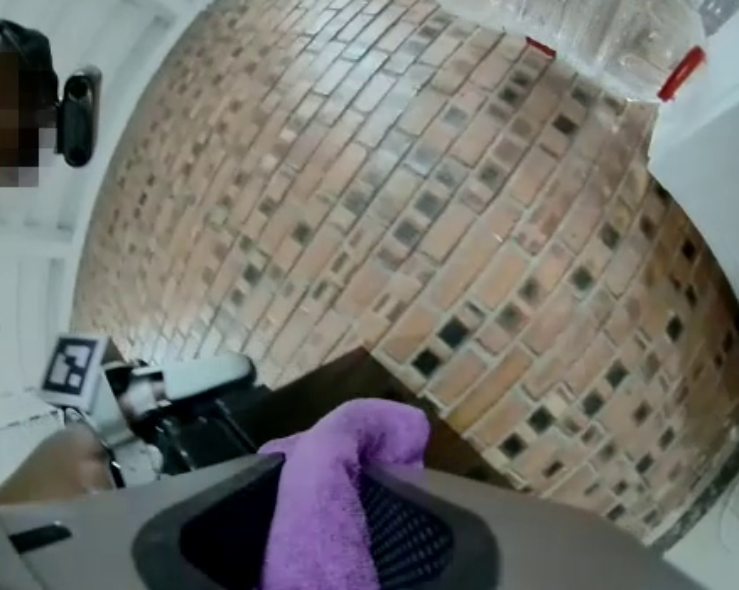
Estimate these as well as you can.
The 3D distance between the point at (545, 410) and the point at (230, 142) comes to 0.966m.
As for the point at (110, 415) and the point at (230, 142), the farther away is the point at (230, 142).
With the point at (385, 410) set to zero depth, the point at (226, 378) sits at 0.067m.
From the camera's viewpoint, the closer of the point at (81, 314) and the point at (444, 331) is the point at (444, 331).
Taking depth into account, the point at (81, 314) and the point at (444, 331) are 1.682m apart.
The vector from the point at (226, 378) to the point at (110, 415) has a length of 0.099m.
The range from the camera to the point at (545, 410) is 0.422m.
